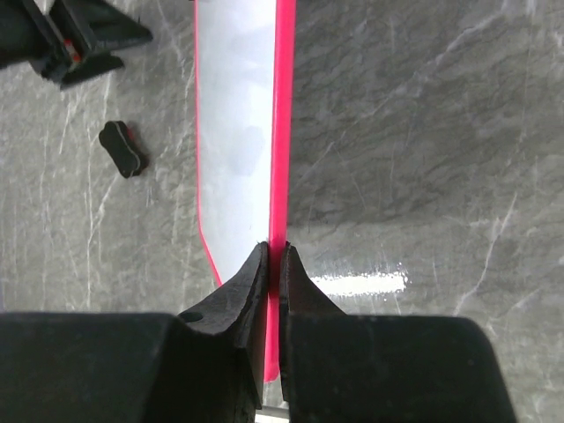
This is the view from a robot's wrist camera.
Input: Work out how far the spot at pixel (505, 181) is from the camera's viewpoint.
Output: It's 25.5 centimeters away.
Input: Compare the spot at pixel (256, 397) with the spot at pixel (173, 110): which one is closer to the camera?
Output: The nearer one is the spot at pixel (256, 397).
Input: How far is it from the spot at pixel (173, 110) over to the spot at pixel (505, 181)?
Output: 35.2 centimeters or so.
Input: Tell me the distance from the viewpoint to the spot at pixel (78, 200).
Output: Estimated at 52.8 centimeters.
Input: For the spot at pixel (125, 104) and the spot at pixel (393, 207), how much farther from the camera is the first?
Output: Looks like 15.6 centimeters.
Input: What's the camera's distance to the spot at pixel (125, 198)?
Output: Approximately 47.2 centimeters.
